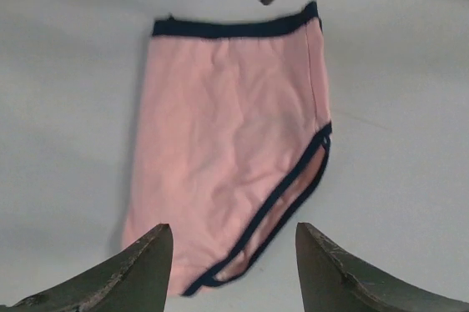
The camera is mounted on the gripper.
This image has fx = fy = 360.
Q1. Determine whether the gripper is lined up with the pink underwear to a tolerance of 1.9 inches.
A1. No.

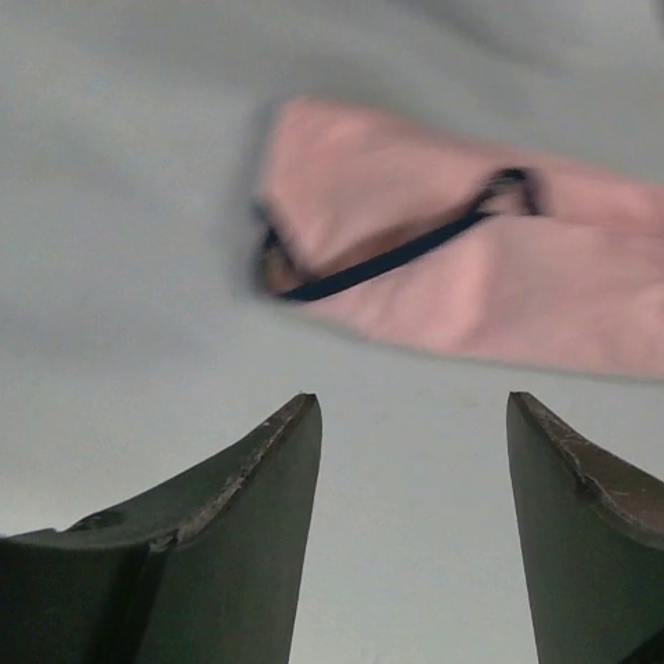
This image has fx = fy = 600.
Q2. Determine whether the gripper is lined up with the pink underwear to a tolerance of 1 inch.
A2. No.

